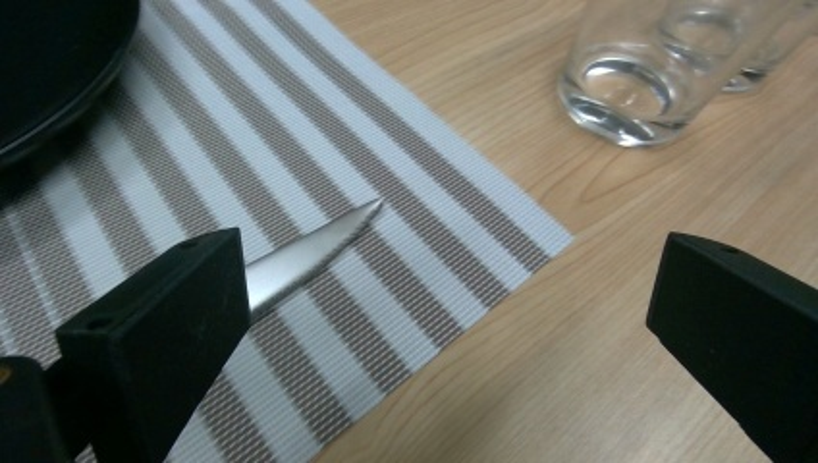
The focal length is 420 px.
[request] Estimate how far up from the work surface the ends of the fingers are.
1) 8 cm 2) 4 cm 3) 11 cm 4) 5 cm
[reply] 2
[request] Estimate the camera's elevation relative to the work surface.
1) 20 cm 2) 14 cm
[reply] 2
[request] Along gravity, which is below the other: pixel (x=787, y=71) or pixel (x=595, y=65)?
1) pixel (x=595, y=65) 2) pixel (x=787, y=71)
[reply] 2
